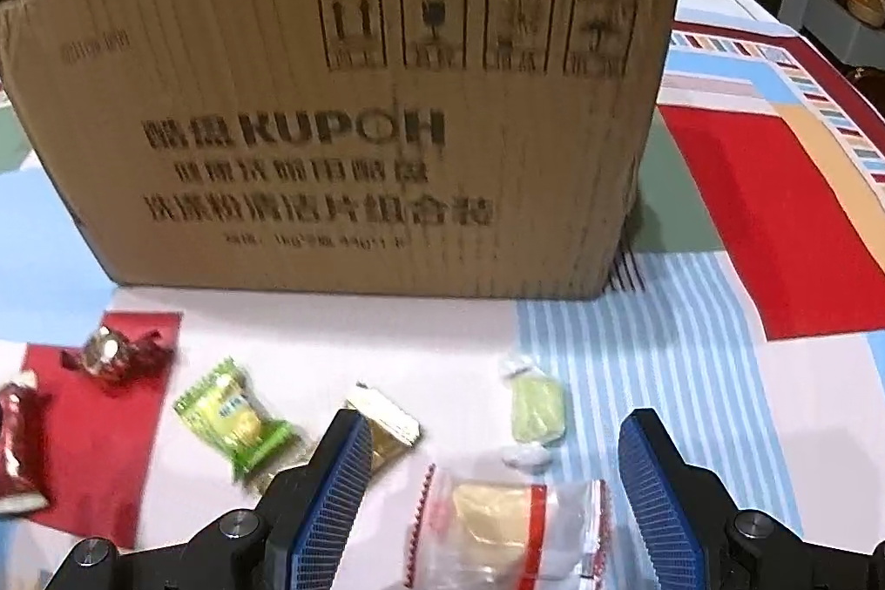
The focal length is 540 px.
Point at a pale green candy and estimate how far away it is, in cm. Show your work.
Location: (537, 396)
Endpoints: (538, 372), (538, 442)
Size in the image = 442 − 372 = 70 px
Real size ≈ 2.5 cm
Depth = focal length × real size ÷ size in the image = 540 × 2.5 ÷ 70 = 19.3 cm
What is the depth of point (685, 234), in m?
0.253
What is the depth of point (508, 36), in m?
0.128
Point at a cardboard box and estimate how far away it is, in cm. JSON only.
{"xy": [378, 77], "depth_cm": 13.7}
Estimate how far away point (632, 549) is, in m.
0.157
